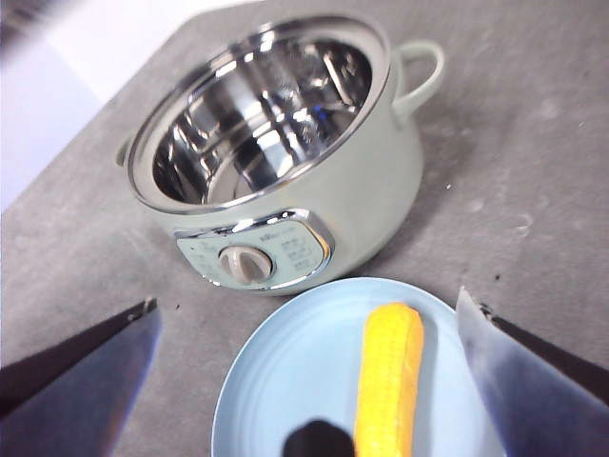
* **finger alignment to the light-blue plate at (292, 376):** left 0.6 inches, down 6.2 inches
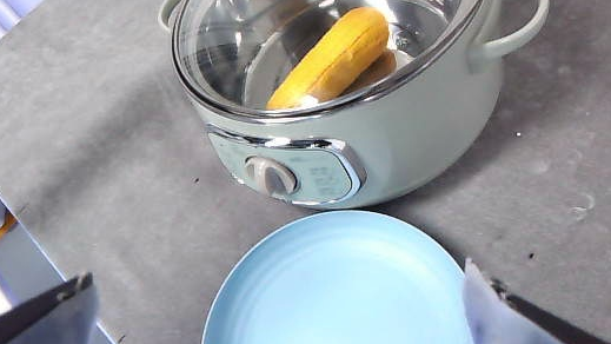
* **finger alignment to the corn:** right 2.1 inches, up 0.8 inches
